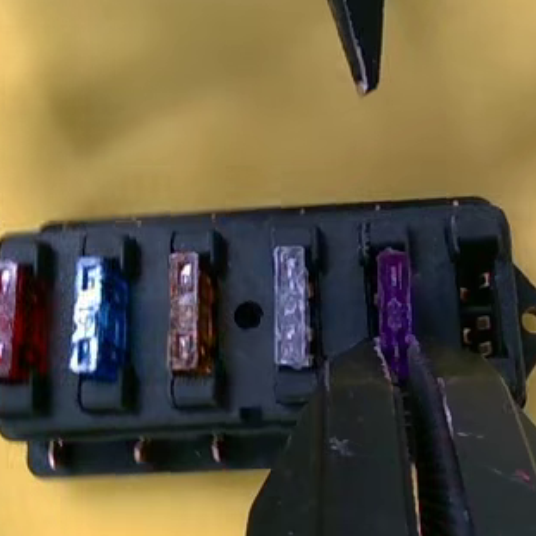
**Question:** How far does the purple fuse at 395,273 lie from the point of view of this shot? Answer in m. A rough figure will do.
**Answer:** ~0.11 meters

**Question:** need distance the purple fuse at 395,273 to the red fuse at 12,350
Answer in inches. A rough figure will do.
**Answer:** ~3 inches

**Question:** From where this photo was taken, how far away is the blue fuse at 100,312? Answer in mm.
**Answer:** ~116 millimeters

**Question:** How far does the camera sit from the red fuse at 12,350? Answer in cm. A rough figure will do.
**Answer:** ~12 centimeters

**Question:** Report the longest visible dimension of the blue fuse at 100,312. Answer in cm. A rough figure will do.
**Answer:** ~2 centimeters

